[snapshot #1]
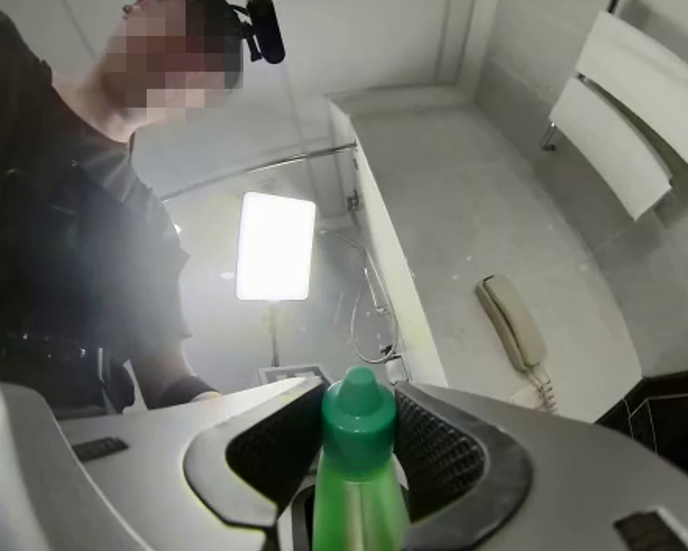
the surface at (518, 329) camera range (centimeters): 40.6
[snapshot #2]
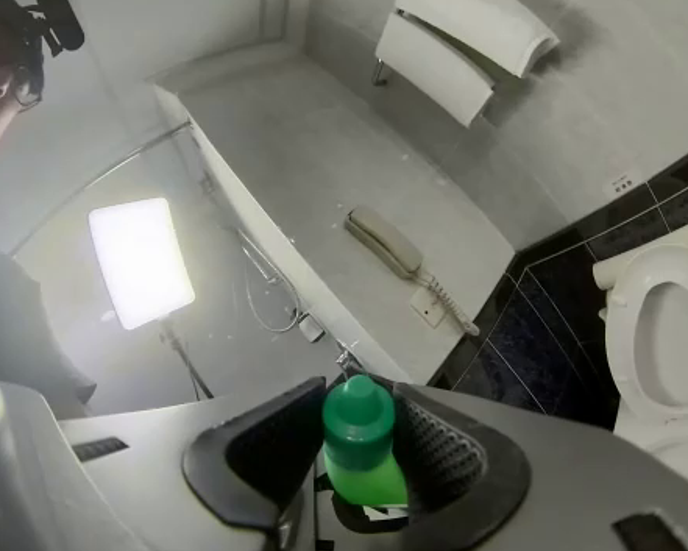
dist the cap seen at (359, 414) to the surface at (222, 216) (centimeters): 125.5
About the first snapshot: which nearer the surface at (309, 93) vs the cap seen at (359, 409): cap seen at (359, 409)
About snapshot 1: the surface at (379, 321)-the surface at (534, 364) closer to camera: surface at (534, 364)
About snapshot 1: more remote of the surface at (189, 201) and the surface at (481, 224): surface at (189, 201)
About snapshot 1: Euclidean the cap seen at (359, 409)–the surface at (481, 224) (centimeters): 64.4
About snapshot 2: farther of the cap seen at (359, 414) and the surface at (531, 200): surface at (531, 200)
